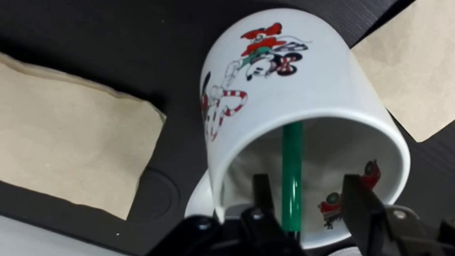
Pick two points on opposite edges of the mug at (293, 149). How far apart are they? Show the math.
Physical size ~ 12.9 cm
Edge pixels: (223, 33), (347, 236)
Size in the image = sqrt((347 - 223)**2 + (236 - 33)**2) = 238 px
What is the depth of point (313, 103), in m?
0.144
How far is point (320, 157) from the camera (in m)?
0.227
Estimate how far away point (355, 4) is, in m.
0.209
